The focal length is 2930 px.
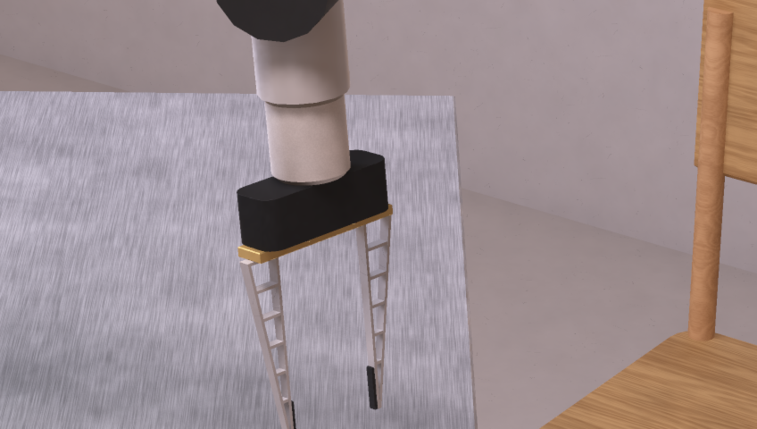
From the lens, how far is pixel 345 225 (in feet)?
5.139

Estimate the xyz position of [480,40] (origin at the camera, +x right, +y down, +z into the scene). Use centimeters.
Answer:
(15.5, -26.3, 444.3)

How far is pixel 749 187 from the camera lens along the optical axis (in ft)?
13.923

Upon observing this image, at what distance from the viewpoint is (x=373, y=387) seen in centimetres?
162.3

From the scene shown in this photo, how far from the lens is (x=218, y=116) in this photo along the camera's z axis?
2.295 m

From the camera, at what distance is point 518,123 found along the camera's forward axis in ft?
14.611

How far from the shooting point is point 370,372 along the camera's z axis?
5.318 feet

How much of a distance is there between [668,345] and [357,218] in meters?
1.503

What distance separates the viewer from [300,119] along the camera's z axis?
1.531m

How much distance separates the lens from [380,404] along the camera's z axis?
1.629 m

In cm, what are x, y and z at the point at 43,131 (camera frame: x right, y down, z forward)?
(-25.8, -6.4, 226.2)

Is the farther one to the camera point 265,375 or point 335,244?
point 335,244

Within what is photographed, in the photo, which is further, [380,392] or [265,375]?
[265,375]

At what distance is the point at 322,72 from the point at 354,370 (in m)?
0.415

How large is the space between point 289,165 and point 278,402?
132mm

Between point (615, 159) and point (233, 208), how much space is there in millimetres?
2283

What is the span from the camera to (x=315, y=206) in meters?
1.549

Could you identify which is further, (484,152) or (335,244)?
(484,152)

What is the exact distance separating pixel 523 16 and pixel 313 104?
2872mm

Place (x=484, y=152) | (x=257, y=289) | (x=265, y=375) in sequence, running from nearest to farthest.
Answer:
(x=257, y=289), (x=265, y=375), (x=484, y=152)

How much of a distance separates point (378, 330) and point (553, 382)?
2.360 meters

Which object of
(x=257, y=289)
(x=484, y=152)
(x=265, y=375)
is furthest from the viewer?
(x=484, y=152)

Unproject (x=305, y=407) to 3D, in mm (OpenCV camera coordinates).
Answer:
(-46, 121, 1852)
